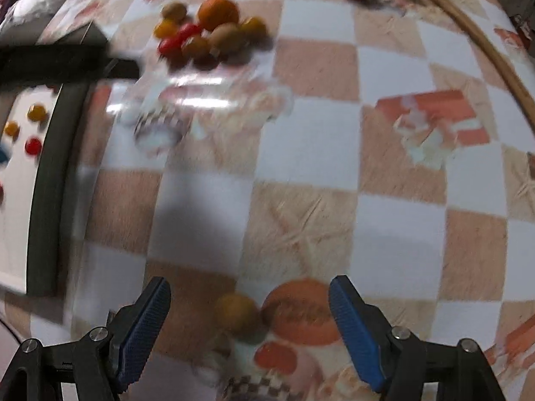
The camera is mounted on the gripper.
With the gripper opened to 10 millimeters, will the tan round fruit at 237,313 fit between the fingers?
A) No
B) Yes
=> A
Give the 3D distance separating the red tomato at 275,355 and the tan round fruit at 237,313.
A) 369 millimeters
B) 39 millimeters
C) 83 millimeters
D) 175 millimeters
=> B
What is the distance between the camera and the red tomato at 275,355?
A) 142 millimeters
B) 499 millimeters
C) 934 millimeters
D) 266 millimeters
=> A
